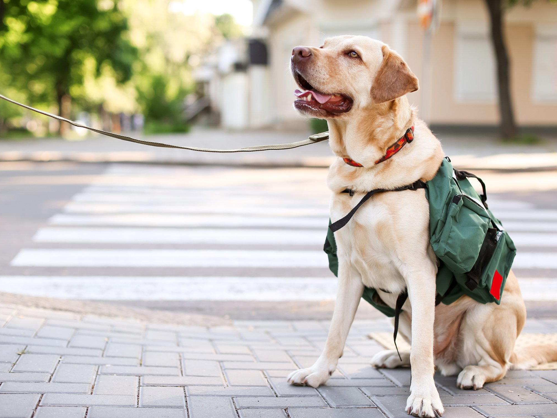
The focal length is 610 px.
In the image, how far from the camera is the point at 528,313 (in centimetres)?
501

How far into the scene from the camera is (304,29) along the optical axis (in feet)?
86.8

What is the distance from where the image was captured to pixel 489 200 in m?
10.4

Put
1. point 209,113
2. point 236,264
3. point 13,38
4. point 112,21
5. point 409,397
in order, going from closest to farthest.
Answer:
point 409,397
point 236,264
point 13,38
point 112,21
point 209,113

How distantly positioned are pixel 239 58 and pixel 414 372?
122ft

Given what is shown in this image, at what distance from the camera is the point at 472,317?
3.24m

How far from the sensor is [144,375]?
3.22 metres

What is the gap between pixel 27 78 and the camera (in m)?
38.6

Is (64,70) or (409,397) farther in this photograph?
(64,70)

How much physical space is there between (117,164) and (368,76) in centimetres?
1429

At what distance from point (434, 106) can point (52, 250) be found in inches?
763

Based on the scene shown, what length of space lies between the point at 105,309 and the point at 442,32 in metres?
21.9

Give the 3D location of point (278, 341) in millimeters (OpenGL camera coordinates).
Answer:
(0, -914, -4235)

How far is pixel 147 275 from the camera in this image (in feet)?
19.6

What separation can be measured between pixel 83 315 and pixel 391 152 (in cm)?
258

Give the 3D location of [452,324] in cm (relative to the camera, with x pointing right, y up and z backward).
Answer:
(96, -64, -335)

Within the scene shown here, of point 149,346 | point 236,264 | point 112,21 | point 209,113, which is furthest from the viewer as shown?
point 209,113

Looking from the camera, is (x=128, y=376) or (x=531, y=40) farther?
(x=531, y=40)

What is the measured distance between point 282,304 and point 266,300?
7.0 inches

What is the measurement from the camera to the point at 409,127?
125 inches

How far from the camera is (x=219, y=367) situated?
3.46m

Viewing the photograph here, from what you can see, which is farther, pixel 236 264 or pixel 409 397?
pixel 236 264

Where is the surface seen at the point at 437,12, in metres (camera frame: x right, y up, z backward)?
(4.79, 5.91, -18.30)
